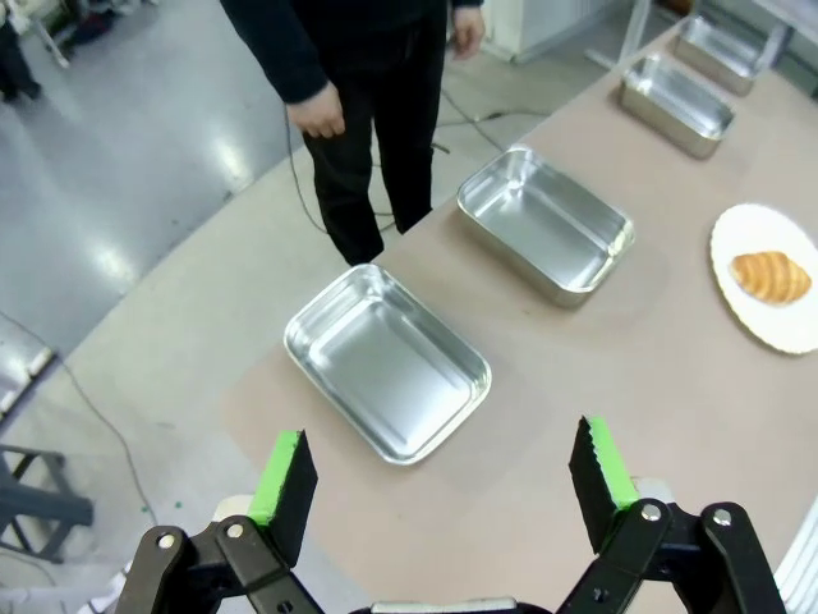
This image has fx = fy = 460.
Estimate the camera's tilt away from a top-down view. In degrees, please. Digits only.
26
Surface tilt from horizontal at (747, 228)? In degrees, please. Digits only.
8
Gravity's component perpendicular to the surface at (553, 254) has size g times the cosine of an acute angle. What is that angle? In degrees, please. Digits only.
2
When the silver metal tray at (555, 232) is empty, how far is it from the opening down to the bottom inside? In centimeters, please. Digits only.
5.1
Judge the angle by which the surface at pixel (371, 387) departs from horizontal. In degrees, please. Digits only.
1
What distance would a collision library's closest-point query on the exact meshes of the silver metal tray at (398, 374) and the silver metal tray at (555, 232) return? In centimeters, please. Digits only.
9.9
